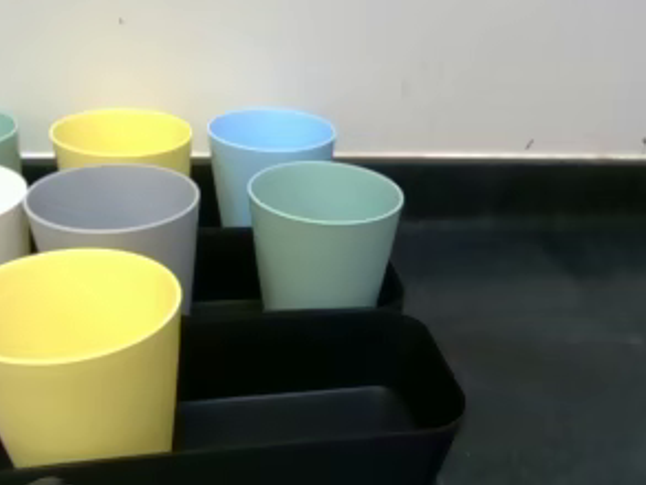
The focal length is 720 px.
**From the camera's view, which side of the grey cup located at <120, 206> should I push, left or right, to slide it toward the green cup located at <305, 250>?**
left

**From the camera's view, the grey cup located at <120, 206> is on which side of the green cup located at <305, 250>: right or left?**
left

